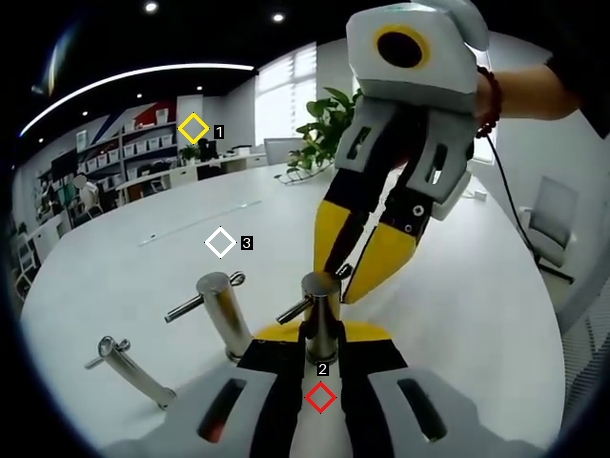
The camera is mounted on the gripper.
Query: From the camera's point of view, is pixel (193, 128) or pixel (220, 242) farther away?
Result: pixel (193, 128)
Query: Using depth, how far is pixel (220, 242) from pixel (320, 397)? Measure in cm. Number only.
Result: 24.2
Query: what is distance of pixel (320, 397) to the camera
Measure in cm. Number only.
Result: 9.0
